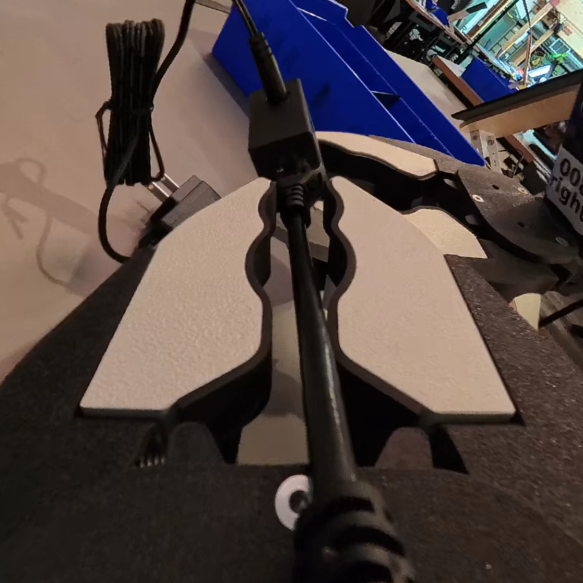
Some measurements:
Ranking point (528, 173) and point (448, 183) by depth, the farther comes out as point (528, 173).
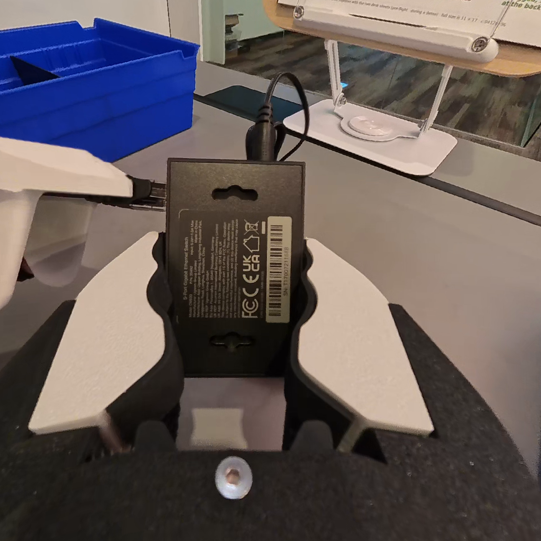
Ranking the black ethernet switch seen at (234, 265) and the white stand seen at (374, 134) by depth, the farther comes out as the white stand.
